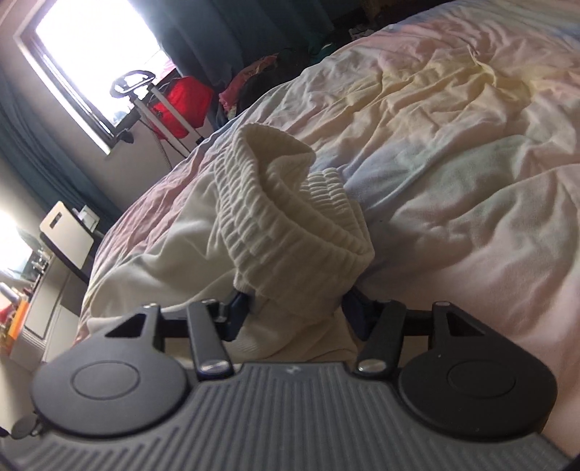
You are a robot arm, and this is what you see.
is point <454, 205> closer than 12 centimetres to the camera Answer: No
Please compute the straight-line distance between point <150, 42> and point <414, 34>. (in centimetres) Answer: 159
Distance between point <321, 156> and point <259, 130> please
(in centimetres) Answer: 22
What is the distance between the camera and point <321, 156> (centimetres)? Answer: 34
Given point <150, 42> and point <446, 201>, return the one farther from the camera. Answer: point <150, 42>
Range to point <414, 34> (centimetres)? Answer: 44
